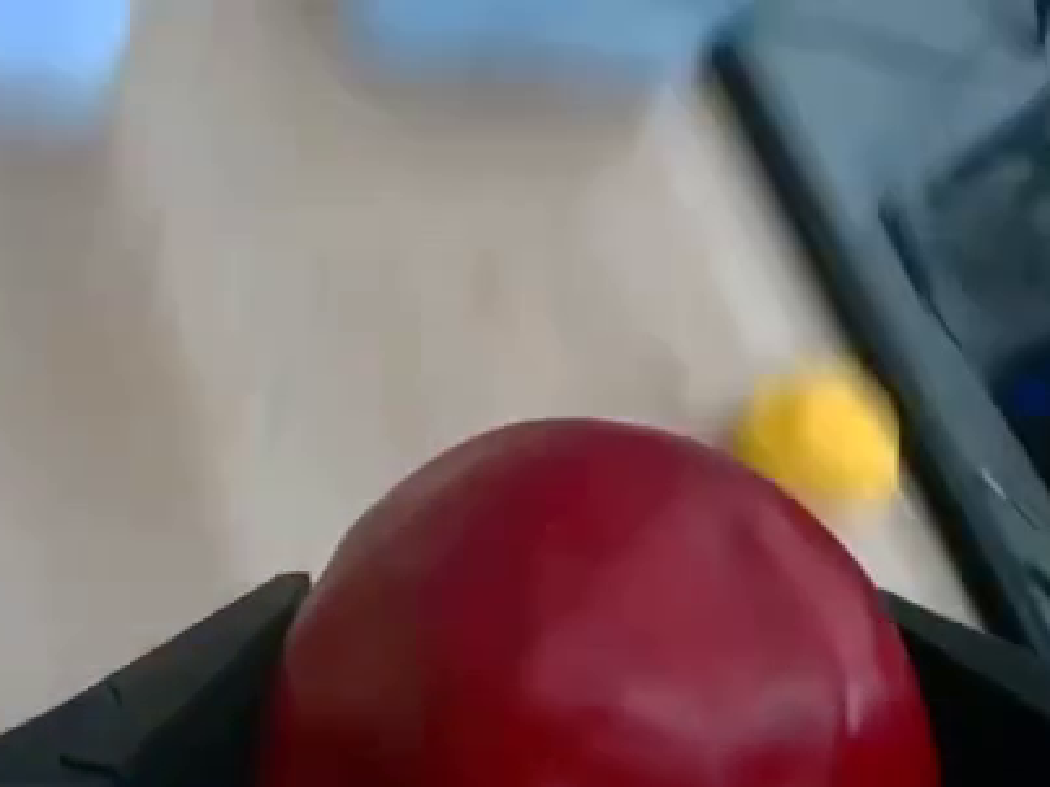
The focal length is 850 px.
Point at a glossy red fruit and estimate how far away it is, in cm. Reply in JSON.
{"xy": [599, 738], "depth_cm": 6.3}
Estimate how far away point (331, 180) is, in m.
0.292
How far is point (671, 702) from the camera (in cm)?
6.5
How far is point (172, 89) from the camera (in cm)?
27.3
